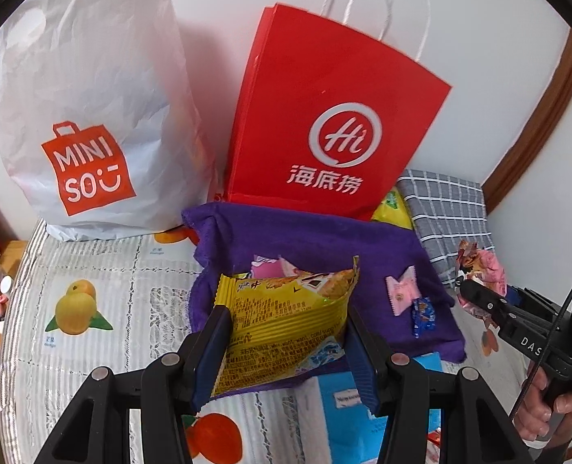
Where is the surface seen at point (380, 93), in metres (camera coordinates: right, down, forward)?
(0.099, -0.147, 0.221)

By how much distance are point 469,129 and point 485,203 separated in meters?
0.282

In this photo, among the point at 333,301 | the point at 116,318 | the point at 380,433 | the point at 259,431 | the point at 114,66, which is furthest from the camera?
the point at 116,318

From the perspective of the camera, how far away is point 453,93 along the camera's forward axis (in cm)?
33.4

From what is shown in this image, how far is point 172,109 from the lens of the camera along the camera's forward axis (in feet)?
0.581

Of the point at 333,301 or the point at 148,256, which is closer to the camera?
the point at 333,301

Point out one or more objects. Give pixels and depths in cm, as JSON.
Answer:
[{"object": "red paper bag", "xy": [329, 127], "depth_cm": 24.8}, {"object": "pink snack bag", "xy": [483, 266], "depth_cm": 16.9}, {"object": "fruit-print tablecloth", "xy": [84, 290], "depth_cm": 20.3}, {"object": "purple towel", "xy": [312, 245], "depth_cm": 33.9}, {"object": "blue box", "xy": [338, 408], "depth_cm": 15.6}, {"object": "yellow snack packet", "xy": [284, 323], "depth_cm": 9.4}]

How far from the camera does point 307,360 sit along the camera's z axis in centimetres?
10.2

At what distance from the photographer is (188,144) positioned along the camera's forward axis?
22.5 cm

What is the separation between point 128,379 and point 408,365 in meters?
0.092

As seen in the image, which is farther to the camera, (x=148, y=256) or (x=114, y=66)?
(x=148, y=256)

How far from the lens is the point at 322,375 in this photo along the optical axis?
176 mm

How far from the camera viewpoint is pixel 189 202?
0.275 metres

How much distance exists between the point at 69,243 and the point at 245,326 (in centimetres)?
29.0

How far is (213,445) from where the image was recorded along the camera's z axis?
0.151 metres

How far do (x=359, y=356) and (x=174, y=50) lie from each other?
0.823 ft

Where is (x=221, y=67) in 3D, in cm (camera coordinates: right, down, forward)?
(-8.1, -21.3, 26.5)

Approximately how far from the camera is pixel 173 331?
213mm
